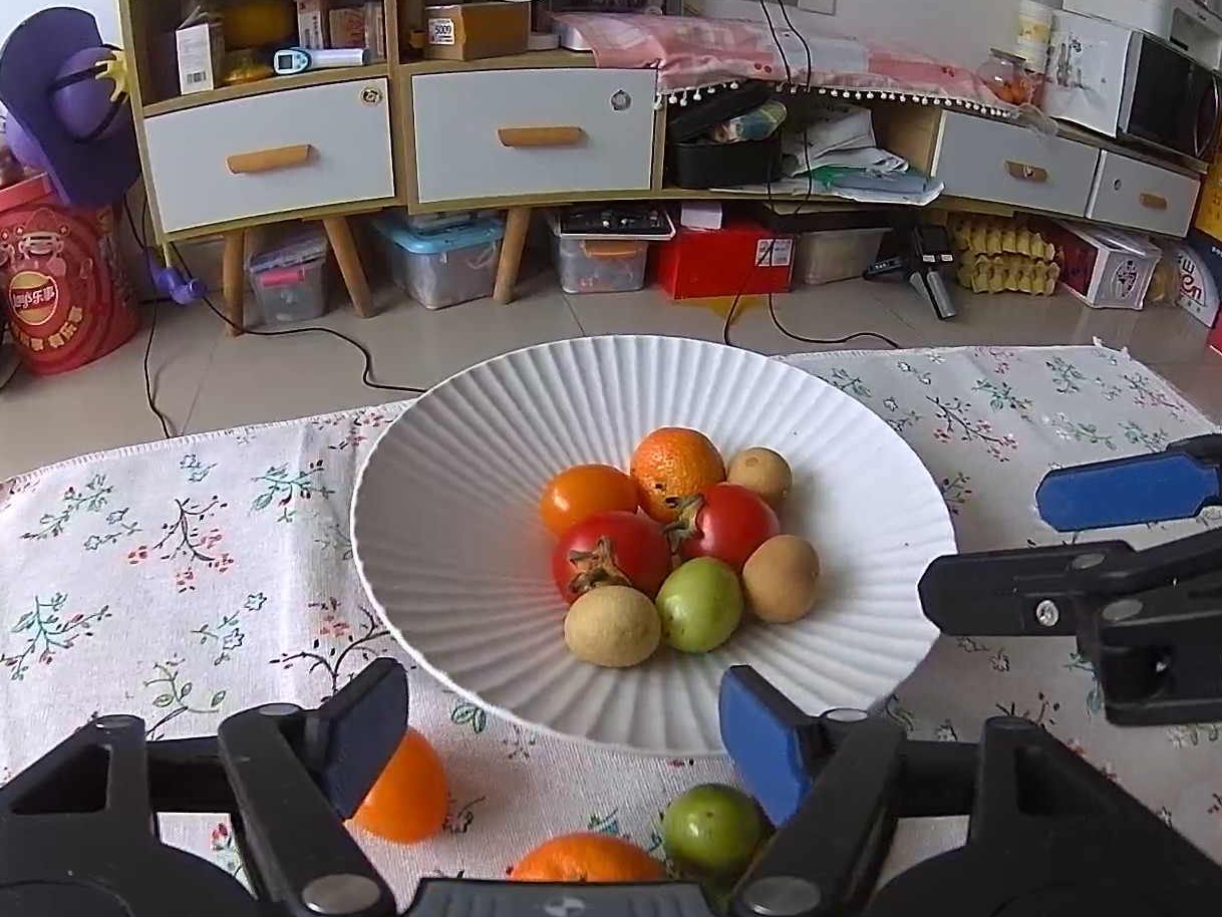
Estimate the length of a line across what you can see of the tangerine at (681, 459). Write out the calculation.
Real size ≈ 3.2 cm
Endpoints: (640, 493), (708, 439)
Size in pixels = √((708 - 640)² + (493 - 439)²) = 87 px
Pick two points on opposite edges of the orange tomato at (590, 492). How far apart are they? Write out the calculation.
Real size ≈ 3.4 cm
Endpoints: (540, 508), (632, 480)
Size in pixels = √((632 - 540)² + (508 - 480)²) = 96 px
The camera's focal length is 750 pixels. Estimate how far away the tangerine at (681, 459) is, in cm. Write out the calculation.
Distance = focal length · real size / size in pixels = 750 · 3.2 / 87 = 27.6 cm
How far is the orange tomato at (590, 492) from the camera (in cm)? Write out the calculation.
Distance = focal length · real size / size in pixels = 750 · 3.4 / 96 = 26.6 cm
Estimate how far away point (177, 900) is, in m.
0.054
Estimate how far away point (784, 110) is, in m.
0.992
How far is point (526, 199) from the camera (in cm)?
103.9
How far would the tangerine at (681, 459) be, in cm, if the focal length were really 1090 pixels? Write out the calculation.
Distance = focal length · real size / size in pixels = 1090 · 3.2 / 87 = 40.1 cm
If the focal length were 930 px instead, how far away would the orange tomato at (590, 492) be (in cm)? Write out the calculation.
Distance = focal length · real size / size in pixels = 930 · 3.4 / 96 = 32.9 cm
